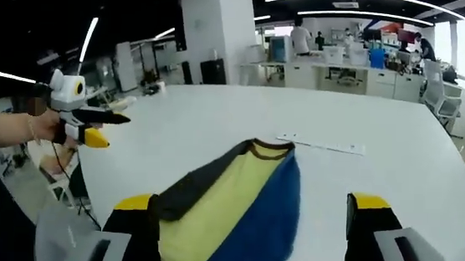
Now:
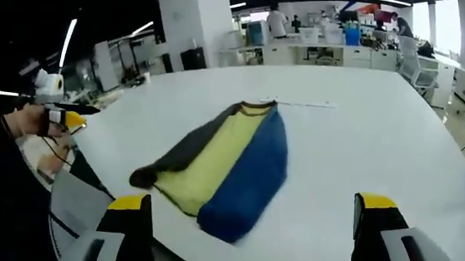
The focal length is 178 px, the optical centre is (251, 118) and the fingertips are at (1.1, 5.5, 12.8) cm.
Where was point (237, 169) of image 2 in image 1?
[237, 232]
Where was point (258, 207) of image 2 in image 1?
out of view
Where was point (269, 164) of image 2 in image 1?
[275, 230]
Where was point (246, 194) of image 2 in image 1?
out of view
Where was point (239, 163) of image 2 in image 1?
[241, 224]
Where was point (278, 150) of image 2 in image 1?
[288, 212]
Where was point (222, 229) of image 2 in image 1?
out of view
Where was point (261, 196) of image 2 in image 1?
out of view
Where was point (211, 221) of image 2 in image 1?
out of view
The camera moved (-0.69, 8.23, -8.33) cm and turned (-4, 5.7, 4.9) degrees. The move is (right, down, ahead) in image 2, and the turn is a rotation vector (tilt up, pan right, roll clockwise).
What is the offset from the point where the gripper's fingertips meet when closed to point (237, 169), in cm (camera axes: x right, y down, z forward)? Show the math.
Same point in image 1: (237, 232)
Lens distortion: too large to triangulate
Depth ~ 35.5 cm
Right of the camera ~ -3.0 cm
Down from the camera ~ 10.4 cm
From the fingertips = (right, down, depth) - fingertips = (-3.0, 10.4, 35.5) - (1.1, 5.5, 12.8) = (-4.1, 4.9, 22.7) cm
Between the fingers? no
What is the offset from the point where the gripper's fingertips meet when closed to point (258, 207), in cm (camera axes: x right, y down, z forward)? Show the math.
Same point in image 1: out of view, so can't triangulate
Depth ~ 27.5 cm
Right of the camera ~ 1.1 cm
Down from the camera ~ 15.0 cm
From the fingertips = (right, down, depth) - fingertips = (1.1, 15.0, 27.5) - (1.1, 5.5, 12.8) = (0.0, 9.5, 14.7) cm
Between the fingers? no
